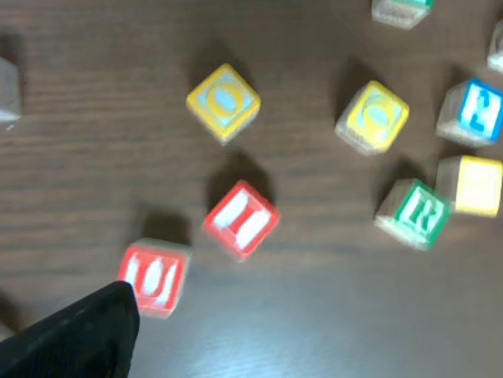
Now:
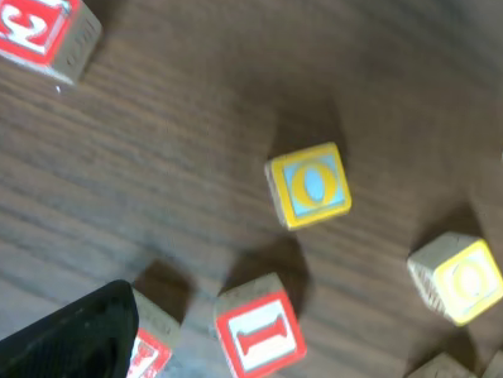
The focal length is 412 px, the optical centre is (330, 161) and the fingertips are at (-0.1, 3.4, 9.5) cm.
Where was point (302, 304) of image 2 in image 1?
[272, 194]
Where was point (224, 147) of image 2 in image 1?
[155, 111]
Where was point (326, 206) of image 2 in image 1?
[242, 111]
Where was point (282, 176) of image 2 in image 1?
[199, 105]
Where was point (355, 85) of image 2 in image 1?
[229, 18]
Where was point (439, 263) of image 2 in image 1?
[349, 114]
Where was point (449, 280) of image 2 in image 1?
[361, 122]
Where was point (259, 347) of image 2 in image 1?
[245, 226]
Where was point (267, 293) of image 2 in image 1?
[233, 190]
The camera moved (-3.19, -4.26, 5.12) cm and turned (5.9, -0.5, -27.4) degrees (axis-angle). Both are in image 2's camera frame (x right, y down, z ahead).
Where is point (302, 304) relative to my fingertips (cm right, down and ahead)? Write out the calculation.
Match in image 1: (272, 194)
Lens distortion: small
Corrected for the turn = (272, 194) rotated by (-5.9, 0.5, 27.4) degrees = (256, 205)
Disparity in y = 205 - 304 = -99 px
Pixels from centre = 205 - 161 = 44 px
Depth = (focal length · move down - pixels from centre · move ahead) / disparity = (412 · (-4.26) - 44 · 5.12) / (-99) = (-1755.12 - 225.28) / (-99) = -1980.4 / (-99) = 20.0 cm
Right of the camera = (x - centre x) · depth / focal length = (302 - 330) · 20.0 / 412 = -1.4 cm
Down from the camera = (y - centre y) · depth / focal length = (304 - 161) · 20.0 / 412 = 6.9 cm
Offset = (right, down, depth) - fingertips = (-1.4, 6.9, 20.0) - (-0.1, 3.4, 9.5) = (-1.3, 3.5, 10.5) cm
Would closing now pinch that exact spot? no
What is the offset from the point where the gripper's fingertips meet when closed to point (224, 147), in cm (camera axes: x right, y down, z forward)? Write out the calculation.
Match in image 1: (155, 111)
Lens distortion: small
Corrected for the turn = (155, 111) rotated by (-5.9, 0.5, 27.4) degrees = (194, 80)
Disparity in y = 80 - 147 = -67 px
Pixels from centre = 80 - 161 = -81 px
Depth = (focal length · move down - pixels from centre · move ahead) / disparity = (412 · (-4.26) - (-81) · 5.12) / (-67) = (-1755.12 - (-414.72)) / (-67) = -1340.4 / (-67) = 20.0 cm
Right of the camera = (x - centre x) · depth / focal length = (224 - 330) · 20.0 / 412 = -5.1 cm
Down from the camera = (y - centre y) · depth / focal length = (147 - 161) · 20.0 / 412 = -0.7 cm
Offset = (right, down, depth) - fingertips = (-5.1, -0.7, 20.0) - (-0.1, 3.4, 9.5) = (-5.0, -4.1, 10.5) cm
Would closing now pinch that exact spot? no
